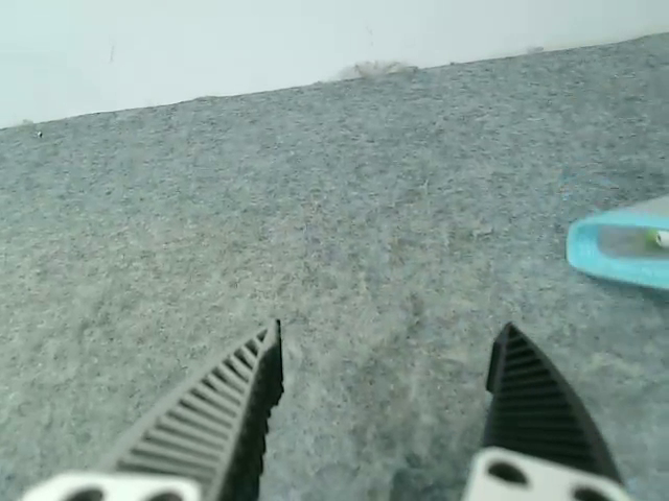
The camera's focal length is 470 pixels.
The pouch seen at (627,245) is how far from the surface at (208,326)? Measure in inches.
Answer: 9.3 inches.
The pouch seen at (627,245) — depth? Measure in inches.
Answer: 10.3 inches.
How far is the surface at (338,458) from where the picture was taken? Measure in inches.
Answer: 8.1 inches.
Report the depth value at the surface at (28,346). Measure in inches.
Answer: 10.6 inches.
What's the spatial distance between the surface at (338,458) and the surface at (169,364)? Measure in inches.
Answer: 4.1 inches.
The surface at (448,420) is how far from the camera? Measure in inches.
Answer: 8.3 inches.
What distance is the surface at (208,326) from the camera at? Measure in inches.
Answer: 10.4 inches.
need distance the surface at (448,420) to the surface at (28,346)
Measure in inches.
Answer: 9.2 inches.
